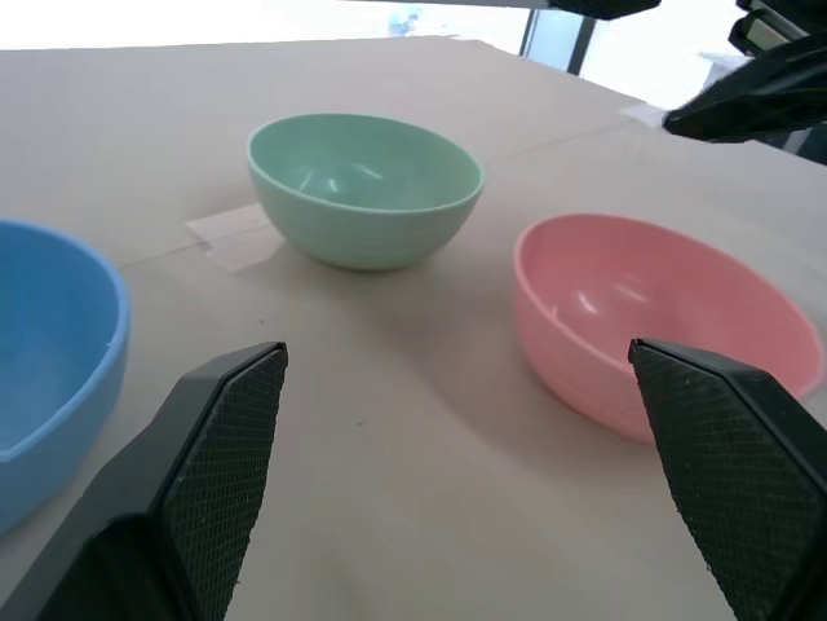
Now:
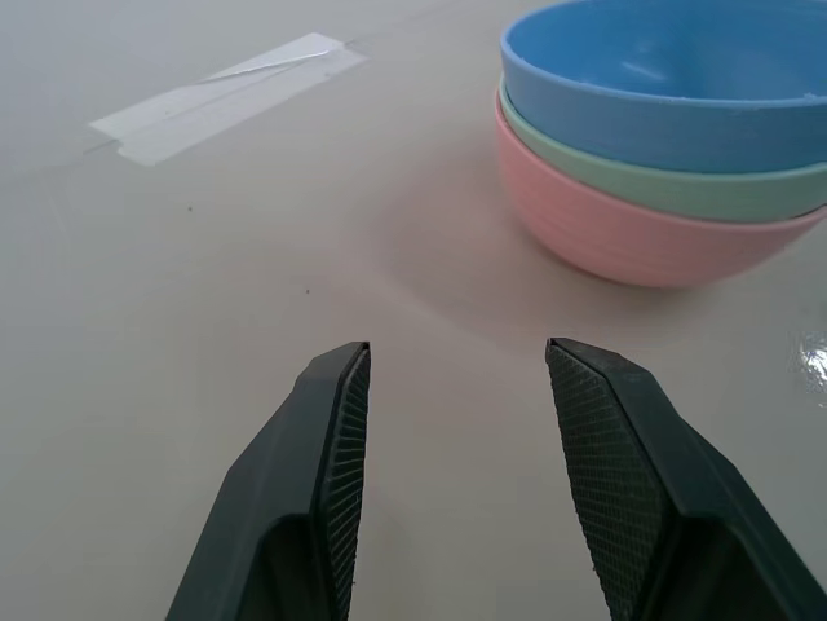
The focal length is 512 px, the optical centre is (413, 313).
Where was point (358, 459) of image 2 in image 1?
on the gripper
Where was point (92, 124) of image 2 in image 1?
[196, 219]
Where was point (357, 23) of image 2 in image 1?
hidden
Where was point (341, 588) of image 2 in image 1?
on the gripper
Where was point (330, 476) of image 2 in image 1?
on the gripper
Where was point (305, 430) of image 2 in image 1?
on the gripper
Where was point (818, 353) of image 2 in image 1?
out of view
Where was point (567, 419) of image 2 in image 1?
on the gripper
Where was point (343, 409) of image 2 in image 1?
on the gripper
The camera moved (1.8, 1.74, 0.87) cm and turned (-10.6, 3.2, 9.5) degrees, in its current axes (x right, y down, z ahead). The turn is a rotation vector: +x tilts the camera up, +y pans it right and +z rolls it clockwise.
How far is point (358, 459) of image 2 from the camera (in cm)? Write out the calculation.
In image 1: it moves with the camera, so can't triangulate
Depth: about 8.1 cm
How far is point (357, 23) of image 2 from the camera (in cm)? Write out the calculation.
In image 1: hidden, so can't triangulate
Depth: about 40.5 cm
